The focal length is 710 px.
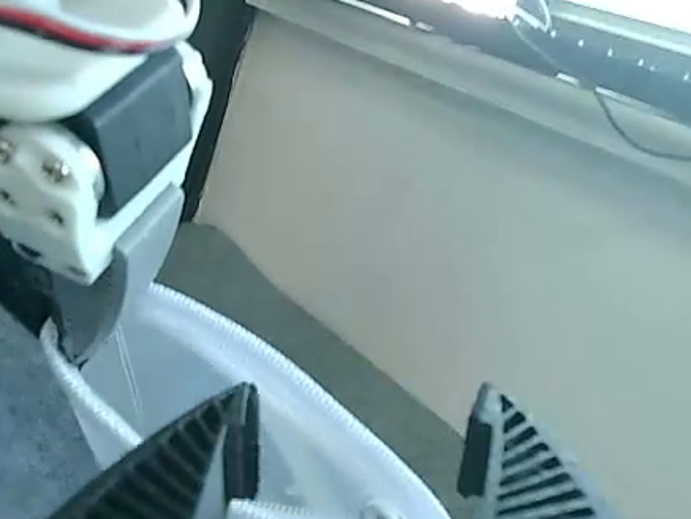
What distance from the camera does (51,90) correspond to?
0.360 feet

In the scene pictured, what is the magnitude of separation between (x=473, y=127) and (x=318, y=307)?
0.223 metres

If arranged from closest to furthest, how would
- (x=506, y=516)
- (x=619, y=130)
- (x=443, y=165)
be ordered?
(x=506, y=516) → (x=619, y=130) → (x=443, y=165)

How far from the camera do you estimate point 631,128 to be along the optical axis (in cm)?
41.3

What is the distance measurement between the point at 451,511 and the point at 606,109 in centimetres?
26.7

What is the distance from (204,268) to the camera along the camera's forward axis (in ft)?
2.221

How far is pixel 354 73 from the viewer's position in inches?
23.54

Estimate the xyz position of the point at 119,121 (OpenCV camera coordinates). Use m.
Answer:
(-0.039, -0.024, 0.122)

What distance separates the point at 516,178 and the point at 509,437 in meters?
0.417

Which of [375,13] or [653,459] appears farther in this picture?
[375,13]

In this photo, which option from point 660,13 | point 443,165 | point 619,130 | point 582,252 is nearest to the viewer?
point 619,130

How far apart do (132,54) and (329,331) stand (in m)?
0.532

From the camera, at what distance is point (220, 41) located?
696 mm

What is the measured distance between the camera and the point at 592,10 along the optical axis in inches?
33.23

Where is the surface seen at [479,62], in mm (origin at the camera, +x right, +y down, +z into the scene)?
(88, -129, 474)

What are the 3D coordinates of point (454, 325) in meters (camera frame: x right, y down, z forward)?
(0.084, 0.051, 0.552)

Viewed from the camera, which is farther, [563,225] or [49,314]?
[563,225]

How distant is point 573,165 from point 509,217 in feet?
0.191

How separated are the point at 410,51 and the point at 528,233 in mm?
154

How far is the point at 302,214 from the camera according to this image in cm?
65.7

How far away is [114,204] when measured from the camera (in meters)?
0.131

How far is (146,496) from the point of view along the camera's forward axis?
9.5 centimetres
